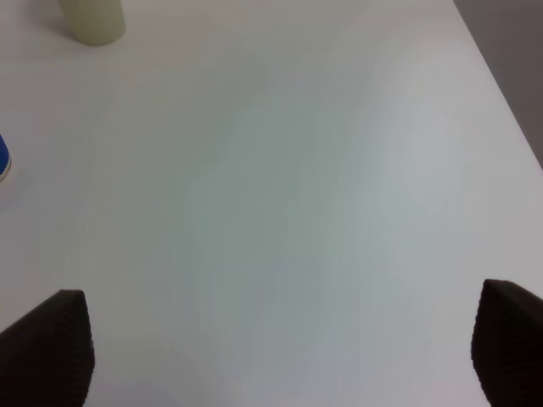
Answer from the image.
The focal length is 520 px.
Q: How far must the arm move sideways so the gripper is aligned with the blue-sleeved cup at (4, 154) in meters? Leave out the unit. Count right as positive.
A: -0.197
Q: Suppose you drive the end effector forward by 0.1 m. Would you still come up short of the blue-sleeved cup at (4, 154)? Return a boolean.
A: True
